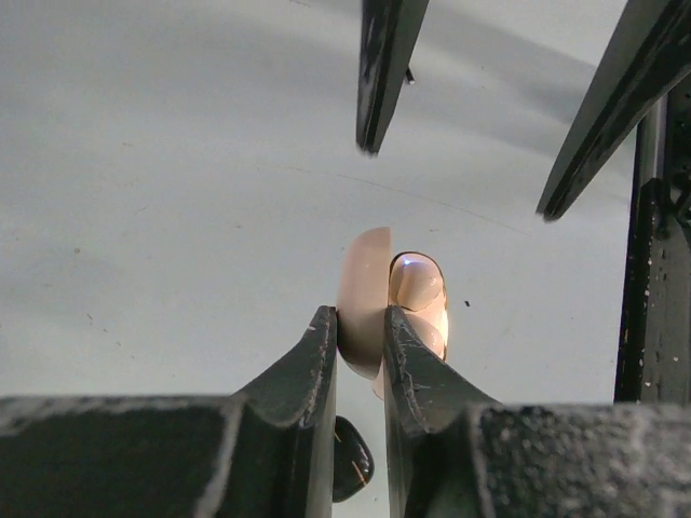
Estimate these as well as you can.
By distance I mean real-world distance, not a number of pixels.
<question>If I drew a straight line from the point at (114,146) to the point at (203,244), how long would it be? Round it. Don't use digits.</question>
<answer>Twelve centimetres.</answer>
<question>the depth at the point at (114,146)? Round it. Don't use digits.</question>
<answer>Forty-two centimetres.</answer>
<question>From the camera, how far is the point at (611,495)? Round it. Don't use digits.</question>
<answer>Three centimetres.</answer>
<question>What distance separates the point at (365,295) from the camera? Round it. Don't use digits.</question>
<answer>Fourteen centimetres.</answer>
<question>How much farther from the viewer is the point at (178,67) than the point at (632,71)? Round it. Don't use digits.</question>
<answer>Thirty-six centimetres.</answer>
<question>what is distance of the point at (203,244) to the camera
Round it. Don't use digits.</question>
<answer>Thirty-nine centimetres.</answer>
<question>From the point at (632,71), how far is the point at (365,295)? Round it. Don't use digits.</question>
<answer>Nine centimetres.</answer>
